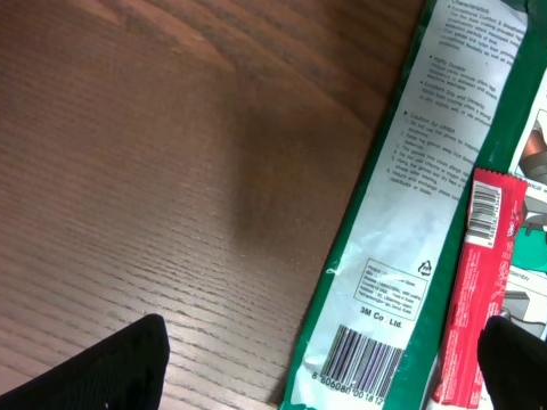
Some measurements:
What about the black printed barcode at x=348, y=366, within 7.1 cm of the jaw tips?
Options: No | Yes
No

